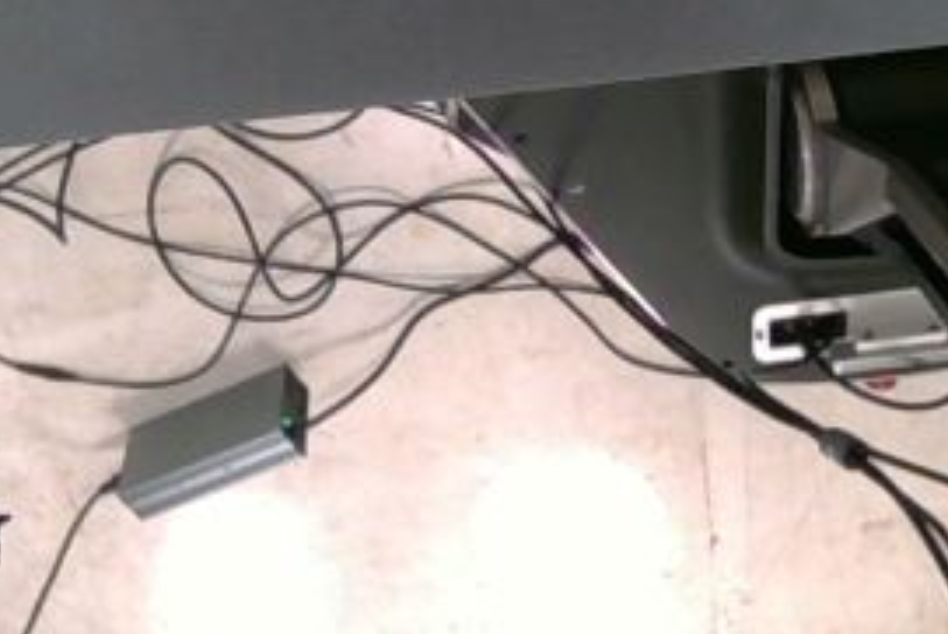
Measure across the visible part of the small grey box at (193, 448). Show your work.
Physical size: about 21.5 cm
Opposite edges: (119, 479), (307, 403)
Size in the image = sqrt((307 - 119)^2 + (479 - 403)^2) = 203 px
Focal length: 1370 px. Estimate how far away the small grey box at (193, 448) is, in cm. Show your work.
Depth = focal length * physical size / size in the image = 1370 * 21.5 / 203 = 145.1 cm
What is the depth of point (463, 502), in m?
1.564
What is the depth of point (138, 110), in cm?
24.0
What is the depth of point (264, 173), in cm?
128.5
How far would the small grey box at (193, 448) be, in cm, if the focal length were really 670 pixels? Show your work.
Depth = focal length * physical size / size in the image = 670 * 21.5 / 203 = 71.0 cm
